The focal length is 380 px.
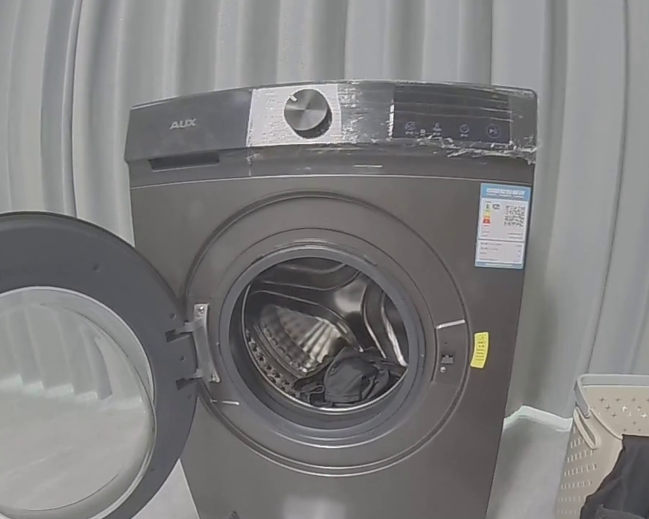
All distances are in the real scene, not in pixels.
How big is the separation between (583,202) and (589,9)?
57.6cm

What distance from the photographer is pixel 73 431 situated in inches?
17.42

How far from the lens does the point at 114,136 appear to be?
1.151 metres

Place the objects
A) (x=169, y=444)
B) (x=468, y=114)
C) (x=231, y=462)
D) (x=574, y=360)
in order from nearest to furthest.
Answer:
(x=468, y=114), (x=169, y=444), (x=231, y=462), (x=574, y=360)

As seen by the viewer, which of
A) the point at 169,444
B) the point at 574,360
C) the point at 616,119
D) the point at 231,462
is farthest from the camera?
the point at 574,360

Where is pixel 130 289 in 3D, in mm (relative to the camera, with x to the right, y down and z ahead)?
(-266, 34, 502)

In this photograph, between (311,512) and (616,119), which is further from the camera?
(616,119)

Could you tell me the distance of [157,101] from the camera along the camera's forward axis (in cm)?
56.4

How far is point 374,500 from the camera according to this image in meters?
0.578

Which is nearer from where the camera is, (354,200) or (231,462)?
(354,200)

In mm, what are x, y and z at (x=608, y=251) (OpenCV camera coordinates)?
(801, -53, 885)

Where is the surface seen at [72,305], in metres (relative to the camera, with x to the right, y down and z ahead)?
(-0.323, 0.046, 0.447)

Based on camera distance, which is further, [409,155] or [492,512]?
[492,512]

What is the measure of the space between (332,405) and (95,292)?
43.5 centimetres

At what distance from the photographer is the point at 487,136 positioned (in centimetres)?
44.2

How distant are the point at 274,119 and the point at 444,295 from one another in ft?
1.093

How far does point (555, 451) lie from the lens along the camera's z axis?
86.4 centimetres

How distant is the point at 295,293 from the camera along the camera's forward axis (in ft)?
2.840

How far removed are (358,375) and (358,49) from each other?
86.7 cm

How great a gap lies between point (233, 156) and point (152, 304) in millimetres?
232

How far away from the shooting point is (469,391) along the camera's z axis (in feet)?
1.660

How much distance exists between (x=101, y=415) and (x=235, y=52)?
97.4cm

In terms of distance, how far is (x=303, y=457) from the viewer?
0.598 meters
